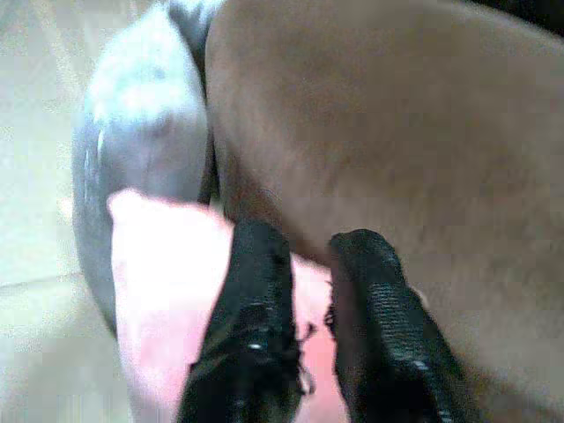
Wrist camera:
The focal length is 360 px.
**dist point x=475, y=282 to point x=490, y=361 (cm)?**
Around 4.3 centimetres.

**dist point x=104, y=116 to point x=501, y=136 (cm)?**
Around 31.4 centimetres.

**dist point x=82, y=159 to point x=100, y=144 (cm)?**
Around 3.7 centimetres.

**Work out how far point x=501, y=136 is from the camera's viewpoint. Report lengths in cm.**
27.0 centimetres, roughly.

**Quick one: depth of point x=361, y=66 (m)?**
About 0.318 metres from the camera.

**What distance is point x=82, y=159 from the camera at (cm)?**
I'd estimate 31.9 centimetres.

